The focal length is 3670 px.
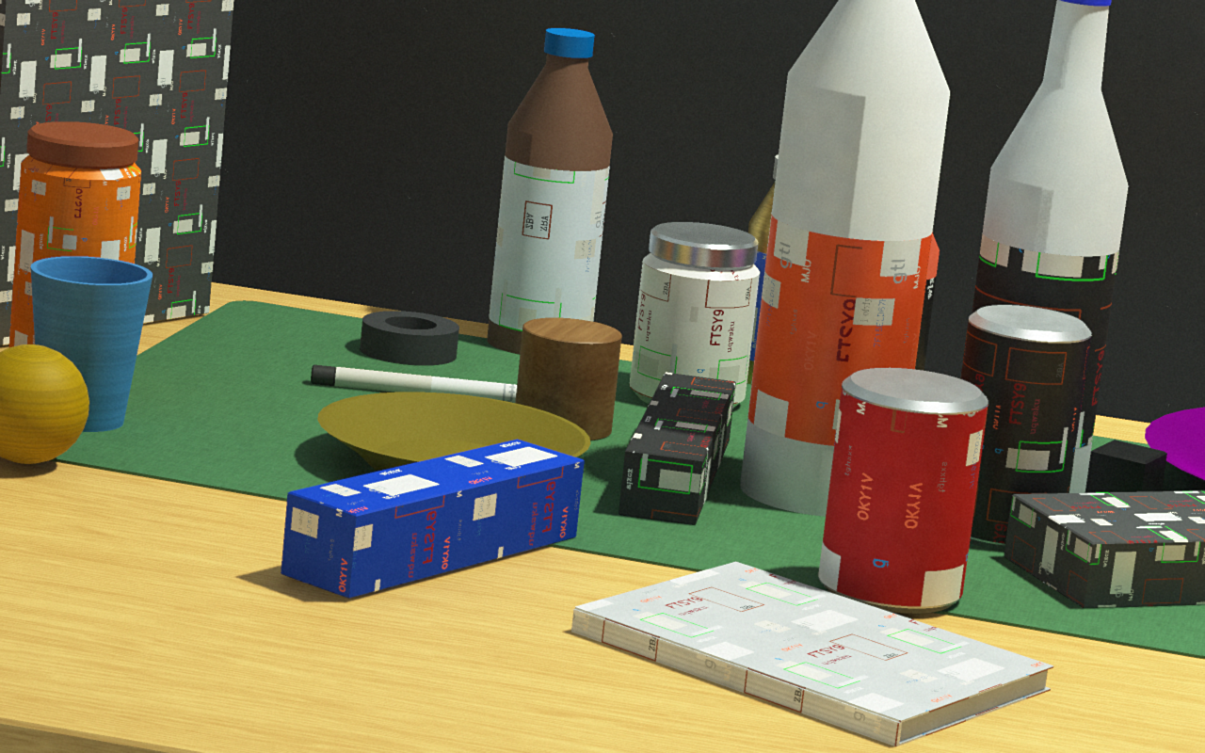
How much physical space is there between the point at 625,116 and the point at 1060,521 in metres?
0.828

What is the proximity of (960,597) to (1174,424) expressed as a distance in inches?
14.69

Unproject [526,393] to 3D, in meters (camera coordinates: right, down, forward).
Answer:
(-0.043, 0.010, 2.100)

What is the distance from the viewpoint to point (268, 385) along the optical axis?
2.147m

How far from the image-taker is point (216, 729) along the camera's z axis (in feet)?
5.201

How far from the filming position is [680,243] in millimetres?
2162

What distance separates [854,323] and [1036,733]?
0.347 meters

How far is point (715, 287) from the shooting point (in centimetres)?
216.2

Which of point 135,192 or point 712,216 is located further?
point 712,216

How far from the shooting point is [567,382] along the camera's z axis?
208.7 centimetres

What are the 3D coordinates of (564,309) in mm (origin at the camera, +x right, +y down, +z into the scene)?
(-24, -42, 2275)

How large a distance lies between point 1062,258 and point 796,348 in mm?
155

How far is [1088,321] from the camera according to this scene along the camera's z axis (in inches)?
79.46

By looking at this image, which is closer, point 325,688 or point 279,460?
point 325,688

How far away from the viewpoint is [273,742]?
1578 millimetres

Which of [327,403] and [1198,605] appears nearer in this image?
[1198,605]

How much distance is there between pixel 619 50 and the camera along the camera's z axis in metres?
2.649
